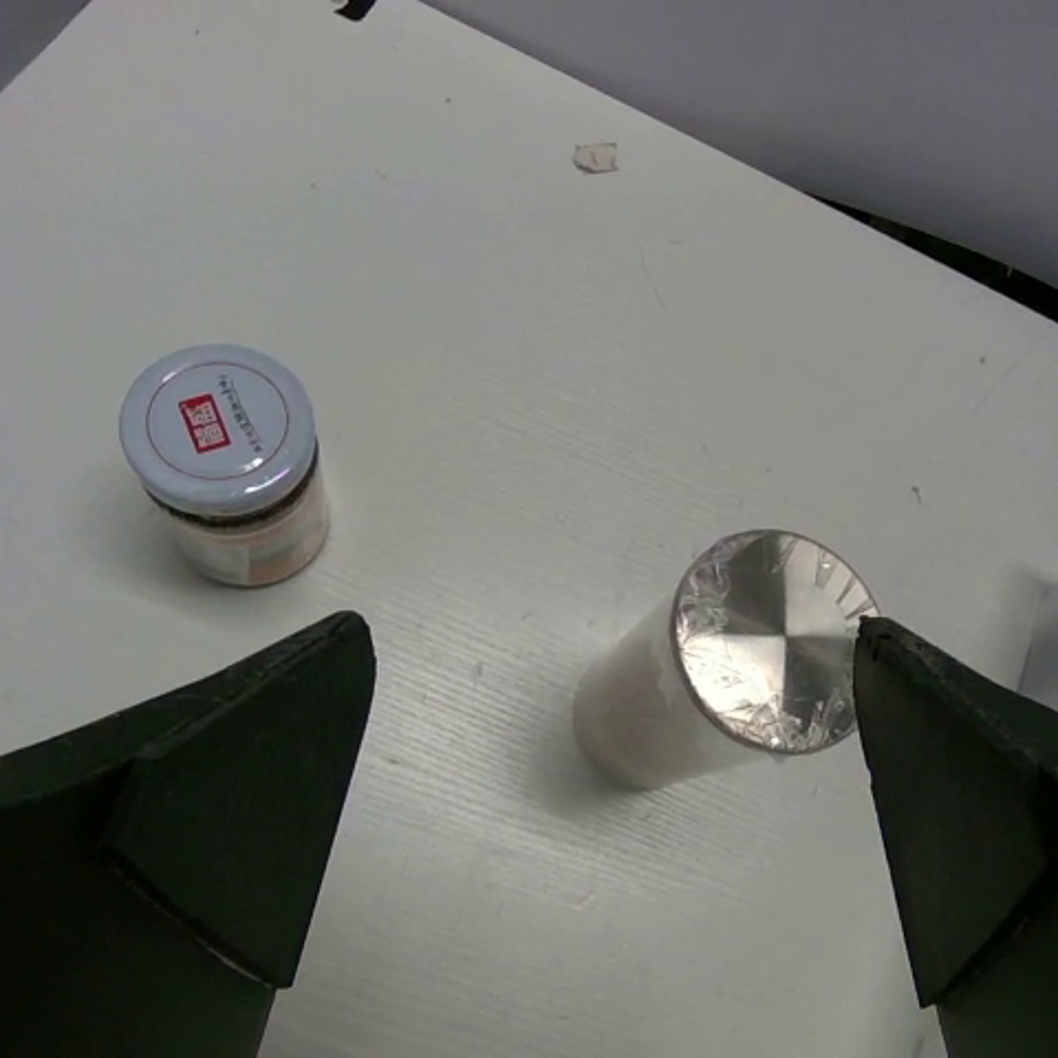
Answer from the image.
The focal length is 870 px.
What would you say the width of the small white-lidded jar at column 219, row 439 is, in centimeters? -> 5.8
